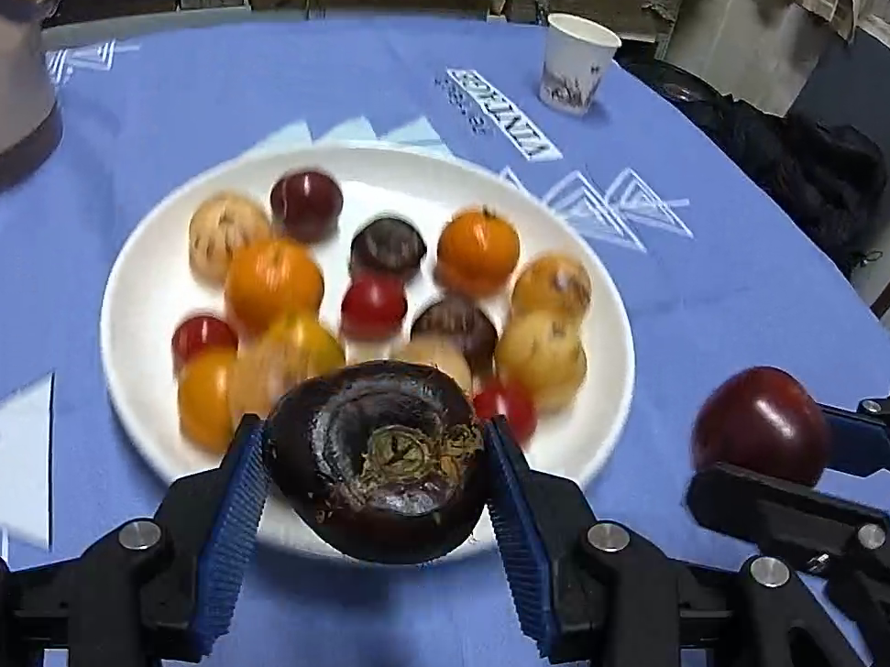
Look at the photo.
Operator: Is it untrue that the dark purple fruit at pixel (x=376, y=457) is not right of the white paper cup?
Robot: No
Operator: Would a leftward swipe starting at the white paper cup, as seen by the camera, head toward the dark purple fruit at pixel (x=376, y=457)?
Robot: Yes
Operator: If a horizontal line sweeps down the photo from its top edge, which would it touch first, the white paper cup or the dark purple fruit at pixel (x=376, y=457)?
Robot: The white paper cup
